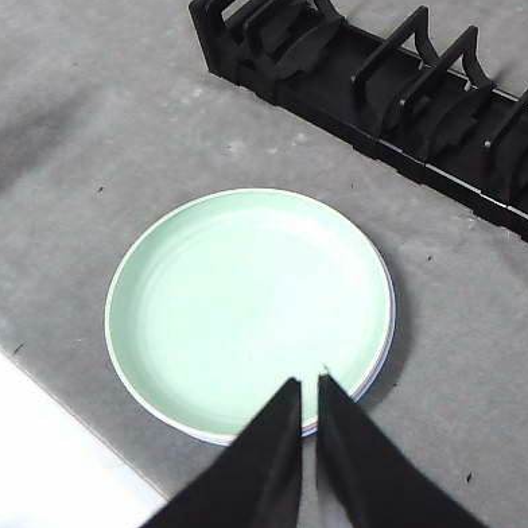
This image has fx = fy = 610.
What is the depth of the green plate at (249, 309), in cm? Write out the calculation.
Actual span ≈ 21.1 cm
Opposite edges: (104, 332), (394, 299)
Apparent span = √((394 − 104)² + (332 − 299)²) = 292 px
Depth = focal length × actual span ÷ apparent span = 610 × 21.1 ÷ 292 = 44.1 cm
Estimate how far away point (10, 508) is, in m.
0.414
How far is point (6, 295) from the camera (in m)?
0.505
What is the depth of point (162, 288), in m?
0.472
